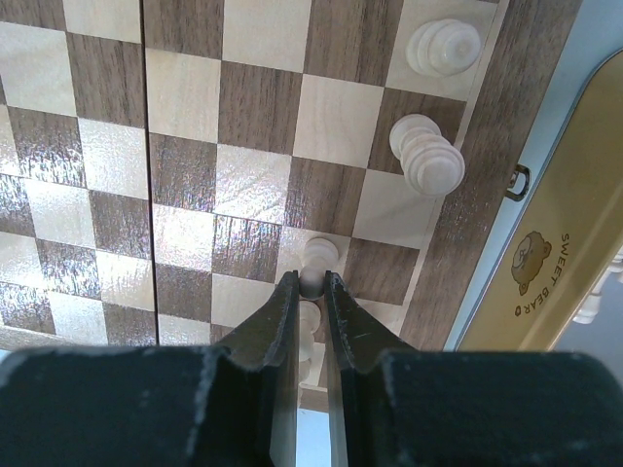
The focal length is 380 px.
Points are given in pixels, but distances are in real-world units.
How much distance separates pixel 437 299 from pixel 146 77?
0.150 metres

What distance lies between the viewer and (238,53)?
0.134 metres

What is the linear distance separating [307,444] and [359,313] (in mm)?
208

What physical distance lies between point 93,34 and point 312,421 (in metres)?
0.238

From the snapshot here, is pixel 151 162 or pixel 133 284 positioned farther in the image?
pixel 133 284

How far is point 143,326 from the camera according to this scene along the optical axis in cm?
19.6

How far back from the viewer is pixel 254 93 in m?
0.139

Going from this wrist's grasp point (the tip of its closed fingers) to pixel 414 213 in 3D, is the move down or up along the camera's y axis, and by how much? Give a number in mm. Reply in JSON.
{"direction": "up", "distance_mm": 26}

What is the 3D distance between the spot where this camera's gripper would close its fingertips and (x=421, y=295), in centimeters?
5.5

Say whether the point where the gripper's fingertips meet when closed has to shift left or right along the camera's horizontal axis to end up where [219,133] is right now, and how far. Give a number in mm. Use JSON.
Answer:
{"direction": "left", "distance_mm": 36}

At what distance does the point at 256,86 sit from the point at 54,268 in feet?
0.446

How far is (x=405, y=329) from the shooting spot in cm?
18.1

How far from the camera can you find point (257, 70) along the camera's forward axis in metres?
0.136

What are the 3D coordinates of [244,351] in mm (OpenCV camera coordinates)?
(-14, 23, 74)

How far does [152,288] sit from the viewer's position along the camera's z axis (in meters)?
0.184

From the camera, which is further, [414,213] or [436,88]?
[414,213]

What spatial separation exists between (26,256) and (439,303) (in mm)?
199

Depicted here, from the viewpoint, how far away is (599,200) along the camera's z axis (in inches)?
5.06

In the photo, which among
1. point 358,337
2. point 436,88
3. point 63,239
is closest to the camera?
point 358,337

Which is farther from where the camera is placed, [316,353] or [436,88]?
[316,353]

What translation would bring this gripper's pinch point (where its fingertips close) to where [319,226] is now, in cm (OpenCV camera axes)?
(0.3, -2.1, 1.2)

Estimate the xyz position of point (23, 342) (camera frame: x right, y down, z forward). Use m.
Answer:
(-0.164, 0.060, 0.212)

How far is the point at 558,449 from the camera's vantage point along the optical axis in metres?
0.029

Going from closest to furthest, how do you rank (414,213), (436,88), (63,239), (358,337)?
(358,337) < (436,88) < (414,213) < (63,239)

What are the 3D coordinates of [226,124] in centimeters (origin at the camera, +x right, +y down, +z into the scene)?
(-3.4, -4.3, 14.5)

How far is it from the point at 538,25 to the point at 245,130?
10.6 centimetres

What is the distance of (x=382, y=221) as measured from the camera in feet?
0.517
